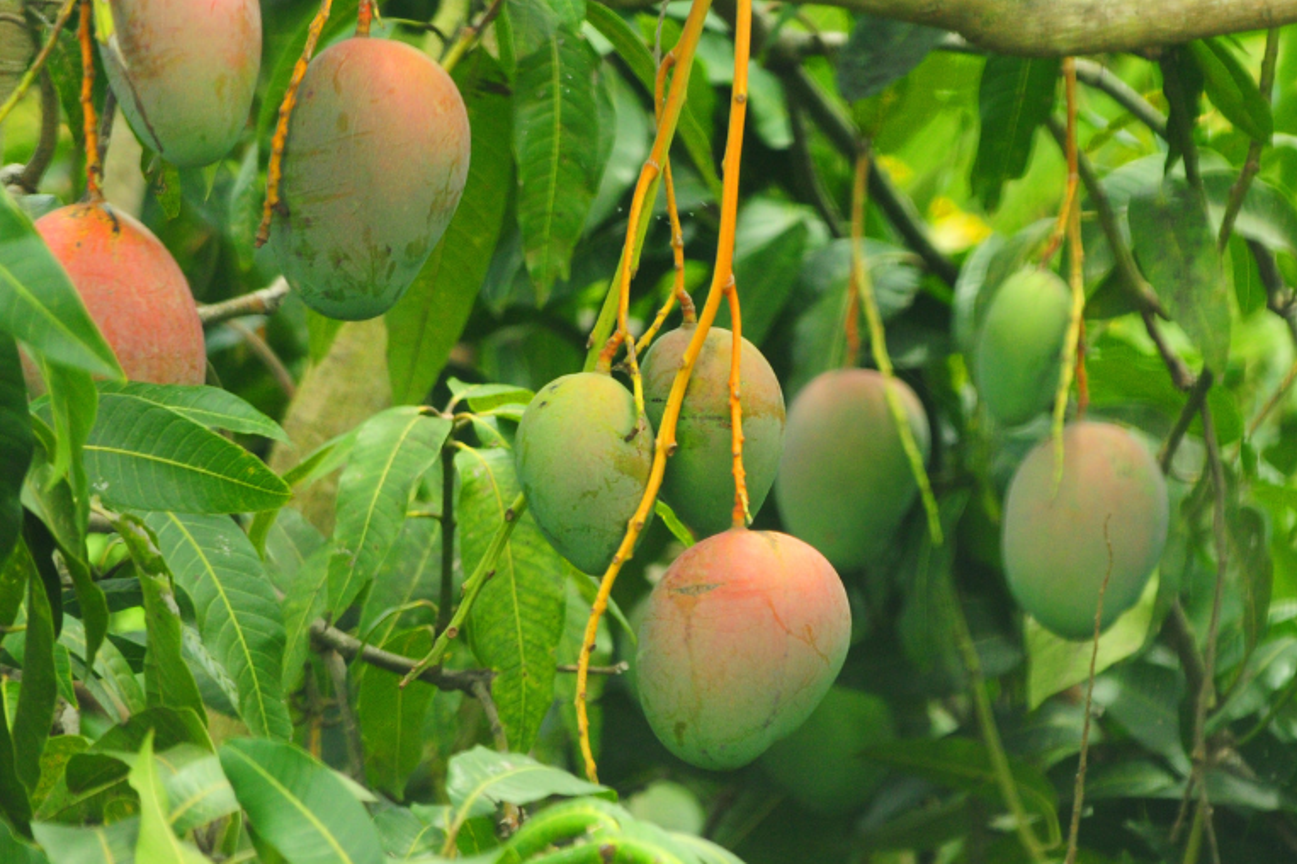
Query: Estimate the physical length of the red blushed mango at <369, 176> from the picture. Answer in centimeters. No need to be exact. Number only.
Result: 11
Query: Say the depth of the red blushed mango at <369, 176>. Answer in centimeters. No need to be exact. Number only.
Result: 83
